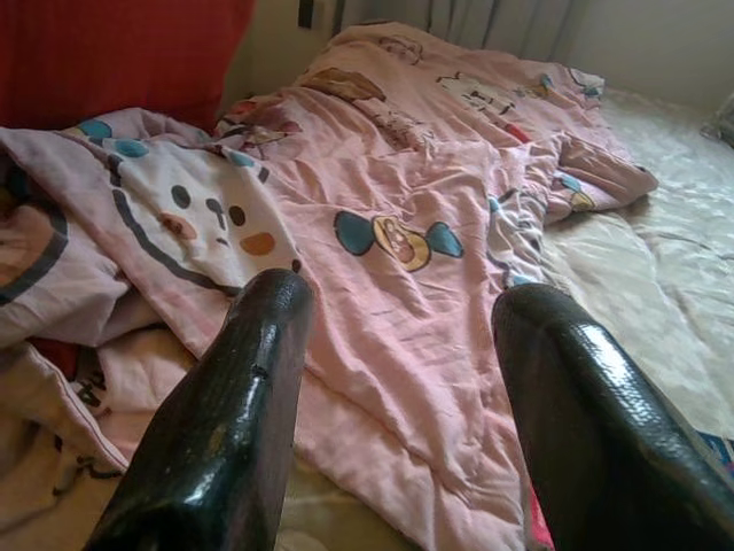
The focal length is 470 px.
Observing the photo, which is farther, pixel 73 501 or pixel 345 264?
pixel 345 264

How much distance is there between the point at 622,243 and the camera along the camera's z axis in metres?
0.68

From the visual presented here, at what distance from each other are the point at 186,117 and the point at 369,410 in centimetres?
53.0

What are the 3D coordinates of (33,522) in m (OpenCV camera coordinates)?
(-0.200, 0.145, 0.282)

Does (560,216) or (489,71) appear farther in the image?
(489,71)

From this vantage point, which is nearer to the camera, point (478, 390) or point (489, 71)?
point (478, 390)

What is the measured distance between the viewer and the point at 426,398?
359mm

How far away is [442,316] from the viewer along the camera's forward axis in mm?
446

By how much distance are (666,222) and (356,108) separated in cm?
55.2

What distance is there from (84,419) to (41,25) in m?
0.31

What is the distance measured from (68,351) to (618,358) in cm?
33.4

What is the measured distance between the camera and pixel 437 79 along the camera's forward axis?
100.2 centimetres

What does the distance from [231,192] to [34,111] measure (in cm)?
18.8

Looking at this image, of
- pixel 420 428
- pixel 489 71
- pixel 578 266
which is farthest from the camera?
pixel 489 71

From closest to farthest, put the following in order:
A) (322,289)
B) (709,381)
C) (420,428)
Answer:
(420,428)
(322,289)
(709,381)

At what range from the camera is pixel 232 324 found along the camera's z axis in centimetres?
7.8

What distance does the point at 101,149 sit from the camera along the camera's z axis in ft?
1.19

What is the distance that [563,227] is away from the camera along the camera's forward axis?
67.1 cm

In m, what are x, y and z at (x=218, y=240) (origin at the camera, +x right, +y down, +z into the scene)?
(-0.122, -0.033, 0.381)

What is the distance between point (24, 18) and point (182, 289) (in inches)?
9.50

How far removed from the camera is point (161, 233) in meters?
0.35

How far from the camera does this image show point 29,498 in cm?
28.3

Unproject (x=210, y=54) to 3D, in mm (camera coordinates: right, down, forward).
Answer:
(-206, -297, 607)
